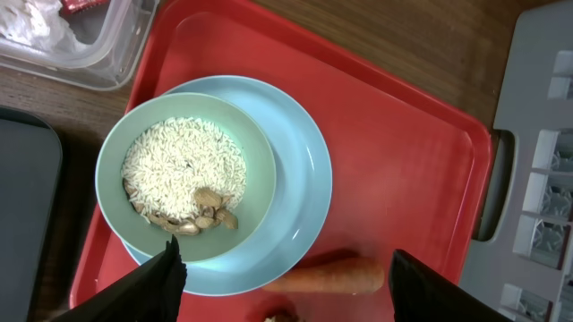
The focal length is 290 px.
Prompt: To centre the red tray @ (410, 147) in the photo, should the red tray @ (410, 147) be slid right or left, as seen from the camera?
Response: left

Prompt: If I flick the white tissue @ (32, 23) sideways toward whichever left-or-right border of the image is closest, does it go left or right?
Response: left

